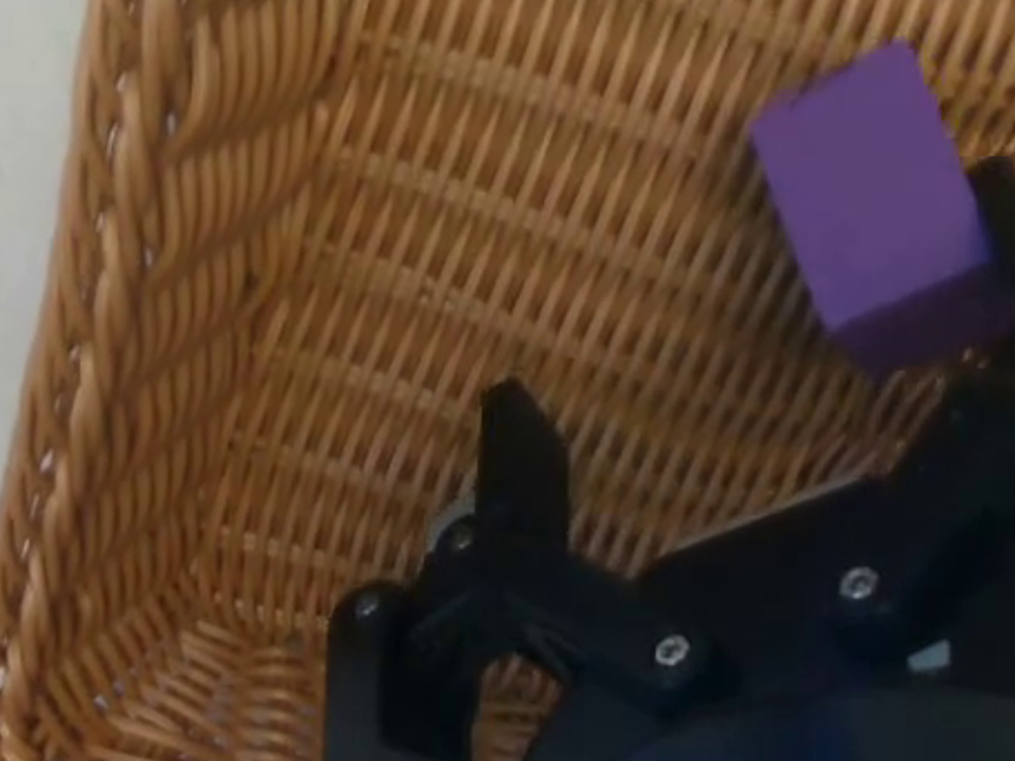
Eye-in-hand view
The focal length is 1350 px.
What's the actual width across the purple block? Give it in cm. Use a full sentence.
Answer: The span of the purple block from edge to edge is 3.1 centimetres.
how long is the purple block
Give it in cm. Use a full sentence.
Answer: In real life, the purple block is about 5.7 centimetres long.
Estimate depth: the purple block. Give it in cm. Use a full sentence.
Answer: Seen from the camera, the purple block lies at a depth of 23.9 centimetres.
